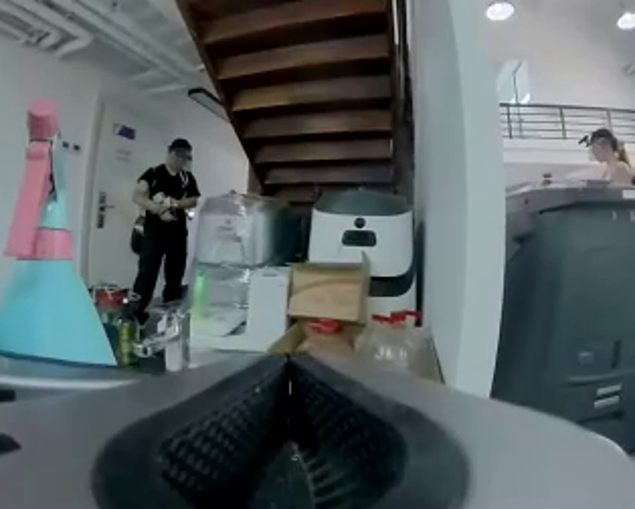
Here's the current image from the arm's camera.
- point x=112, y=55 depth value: 7.0 ft.
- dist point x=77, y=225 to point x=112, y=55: 5.3 ft.
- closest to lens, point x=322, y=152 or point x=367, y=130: Point x=367, y=130.
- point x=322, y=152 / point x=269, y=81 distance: 2.3 ft.
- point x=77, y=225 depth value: 7.1 ft.
